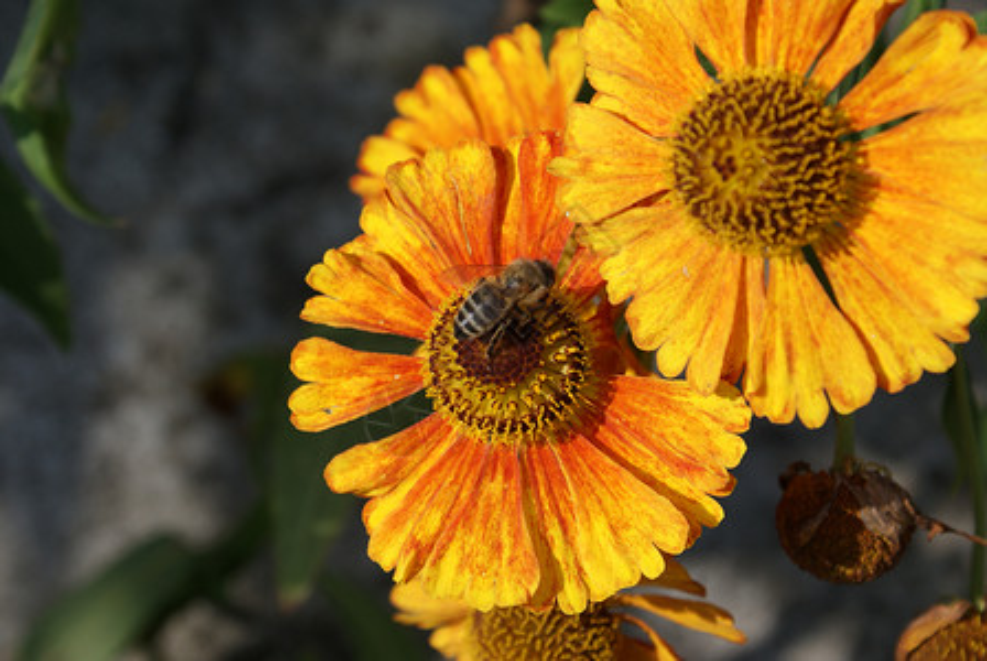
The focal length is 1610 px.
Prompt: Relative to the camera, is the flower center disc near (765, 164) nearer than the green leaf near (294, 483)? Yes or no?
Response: yes

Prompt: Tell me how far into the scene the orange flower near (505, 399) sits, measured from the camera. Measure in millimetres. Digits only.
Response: 194

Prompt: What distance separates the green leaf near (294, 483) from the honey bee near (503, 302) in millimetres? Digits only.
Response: 80

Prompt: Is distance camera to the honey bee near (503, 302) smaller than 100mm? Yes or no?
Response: no

